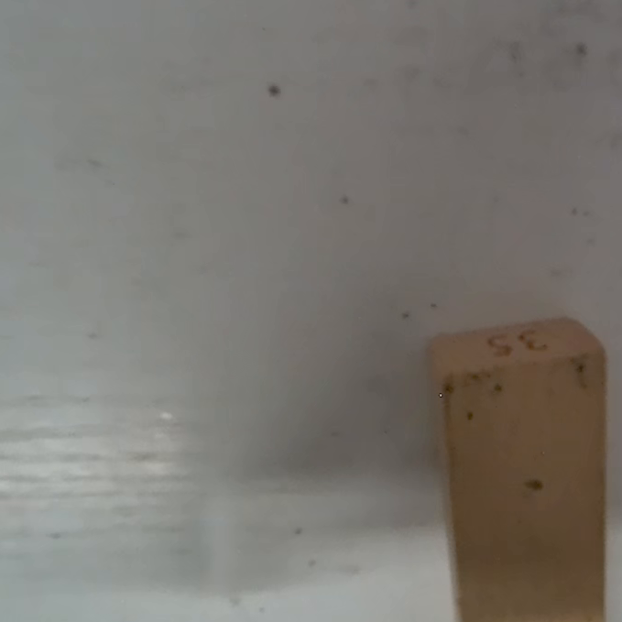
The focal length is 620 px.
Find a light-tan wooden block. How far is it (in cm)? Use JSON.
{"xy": [518, 378], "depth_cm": 8.7}
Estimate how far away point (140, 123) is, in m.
0.082
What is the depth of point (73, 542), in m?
0.102
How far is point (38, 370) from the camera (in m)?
0.092
